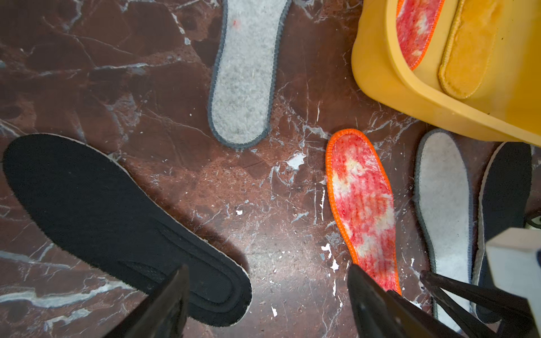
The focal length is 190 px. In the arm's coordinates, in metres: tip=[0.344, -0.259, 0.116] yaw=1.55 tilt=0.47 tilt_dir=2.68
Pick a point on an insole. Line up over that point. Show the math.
Insole: pixel (81, 197)
Where the gripper would land: (248, 215)
Offset right in the image ≈ -0.143 m
Offset up in the image ≈ 0.024 m
Image right, in the arm's axes = (cos(yaw), sin(yaw)) = (cos(1.55), sin(1.55)) = (0.021, 1.000)
Image up, in the arm's axes = (-sin(yaw), cos(yaw)) = (-1.000, 0.021)
Move = offset right × image right + offset up × image up = -0.143 × (0.021, 1.000) + 0.024 × (-1.000, 0.021) = (-0.027, -0.142) m
Goal = tip + move = (0.344, -0.259) + (-0.027, -0.142) = (0.317, -0.401) m
Length of the move = √((-0.027)² + (-0.142)²) = 0.145 m
Lined up to begin with (within 0.02 m)? 0.145 ≥ 0.02, so no
